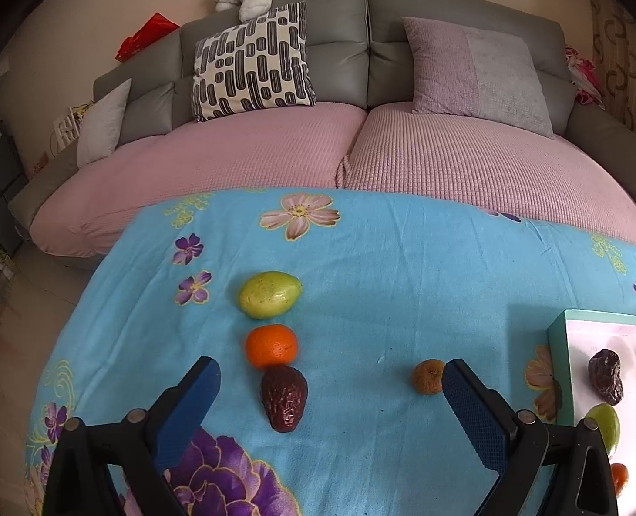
[request] At what distance from the camera does the small brown fruit at (428, 377) appear?
Options: 10.3 cm | 15.1 cm
[reply] 15.1 cm
[request] At what distance from the camera does the dark date at (284, 398) appear?
Options: 14.7 cm | 6.7 cm
[reply] 14.7 cm
[request] At what distance from the camera does the green fruit at (270, 294) appear?
Options: 11.1 cm | 20.5 cm
[reply] 20.5 cm
[request] At what distance from the camera does the surface at (450, 297) appear?
Options: 11.9 cm | 20.7 cm | 63.4 cm | 36.3 cm
[reply] 20.7 cm
[request] At what distance from the camera does the grey sofa at (333, 78) appear?
Options: 33.5 cm | 70.3 cm
[reply] 70.3 cm
[request] At what distance from the camera does the surface at (475, 357) appear?
Options: 32.4 cm | 62.5 cm | 16.8 cm
[reply] 16.8 cm
[request] How far away does the surface at (365, 371) sit from the point where this was shot?
Options: 3.7 cm | 6.2 cm | 10.5 cm | 17.7 cm
[reply] 17.7 cm
